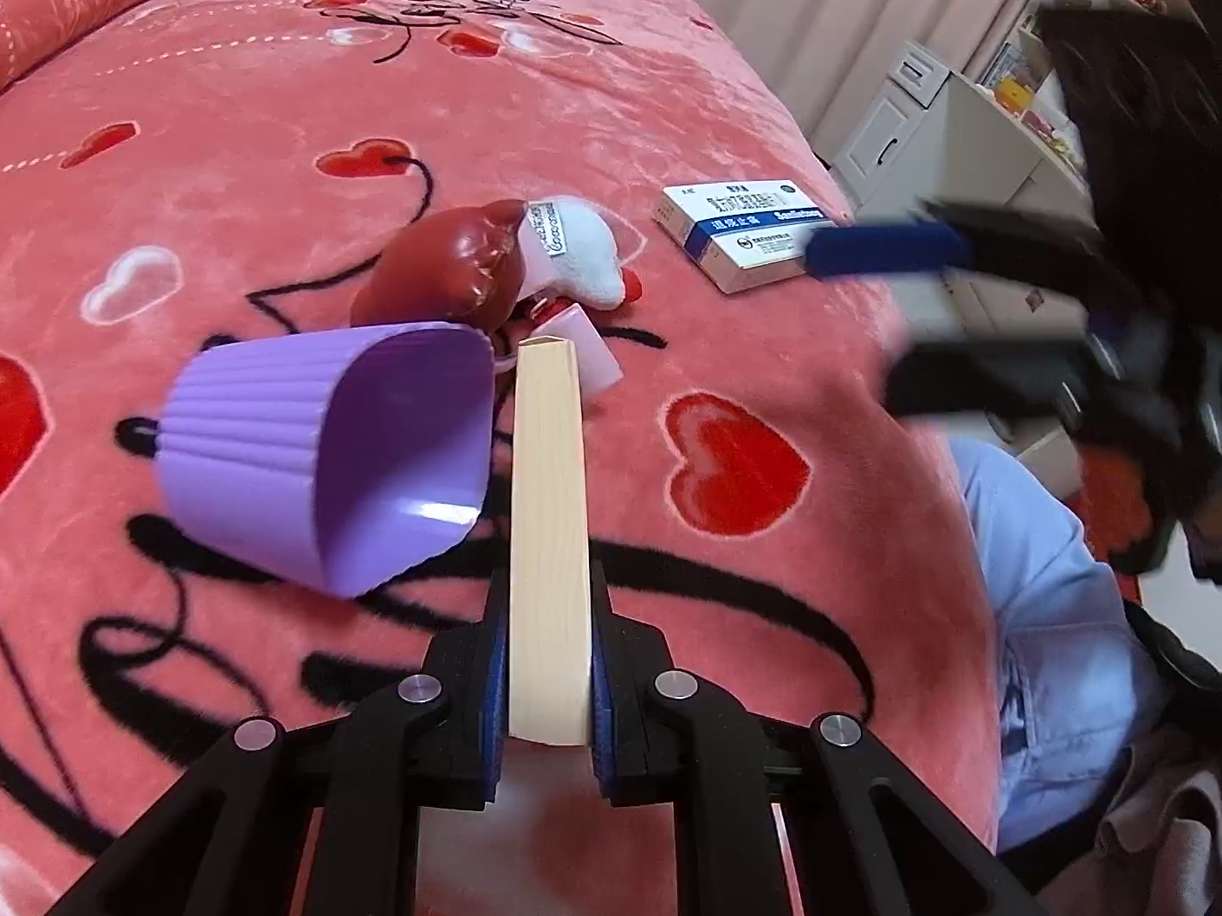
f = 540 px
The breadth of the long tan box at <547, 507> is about 1.5 cm.
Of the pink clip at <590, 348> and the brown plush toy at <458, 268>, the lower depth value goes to the brown plush toy.
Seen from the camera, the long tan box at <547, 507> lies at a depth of 10.4 cm.
